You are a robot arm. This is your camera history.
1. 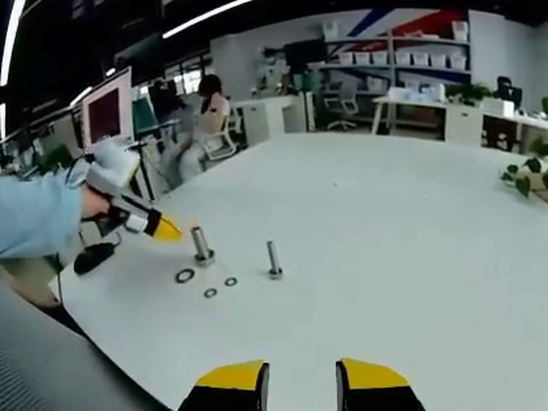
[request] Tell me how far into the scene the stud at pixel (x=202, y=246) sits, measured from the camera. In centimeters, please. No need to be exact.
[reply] 44cm.
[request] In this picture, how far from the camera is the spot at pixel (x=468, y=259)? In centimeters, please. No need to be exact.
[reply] 35cm.
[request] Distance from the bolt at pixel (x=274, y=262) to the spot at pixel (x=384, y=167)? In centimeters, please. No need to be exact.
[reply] 52cm.
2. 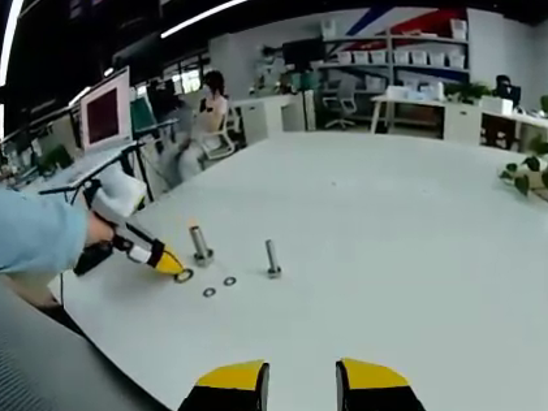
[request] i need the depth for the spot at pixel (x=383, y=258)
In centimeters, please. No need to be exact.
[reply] 39cm.
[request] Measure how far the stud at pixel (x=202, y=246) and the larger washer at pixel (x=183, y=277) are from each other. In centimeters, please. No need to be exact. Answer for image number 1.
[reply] 6cm.
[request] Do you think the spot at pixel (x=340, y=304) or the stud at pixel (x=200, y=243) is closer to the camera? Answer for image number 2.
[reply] The spot at pixel (x=340, y=304).
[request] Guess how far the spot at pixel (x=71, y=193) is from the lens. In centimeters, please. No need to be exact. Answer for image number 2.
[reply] 58cm.
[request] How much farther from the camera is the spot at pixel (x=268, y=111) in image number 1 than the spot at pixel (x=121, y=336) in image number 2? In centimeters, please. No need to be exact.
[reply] 383cm.
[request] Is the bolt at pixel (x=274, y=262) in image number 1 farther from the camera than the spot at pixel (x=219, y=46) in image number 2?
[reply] No.
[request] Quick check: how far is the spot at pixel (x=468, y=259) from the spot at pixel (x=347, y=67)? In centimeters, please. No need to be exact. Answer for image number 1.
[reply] 614cm.
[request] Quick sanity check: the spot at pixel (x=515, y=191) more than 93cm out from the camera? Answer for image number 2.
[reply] No.
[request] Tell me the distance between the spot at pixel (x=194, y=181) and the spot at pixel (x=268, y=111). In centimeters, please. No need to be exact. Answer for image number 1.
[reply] 357cm.
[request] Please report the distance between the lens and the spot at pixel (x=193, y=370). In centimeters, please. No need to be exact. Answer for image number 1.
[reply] 26cm.
